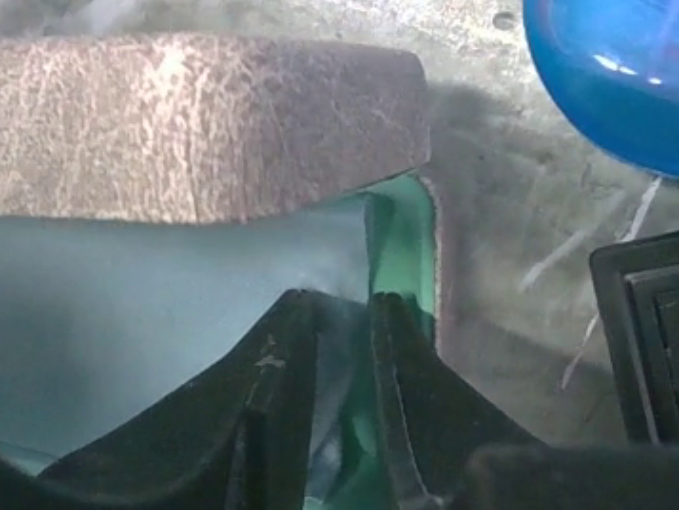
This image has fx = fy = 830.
- Say whether the surface at (16,457) is located less than 40 cm from the camera that shot this.
- yes
- I'm trying to figure out if the surface at (128,44) or the surface at (554,18) is closer to the camera. Which?
- the surface at (128,44)
- Check whether the distance from the camera to the surface at (19,373) is below 8.2 cm.
- no
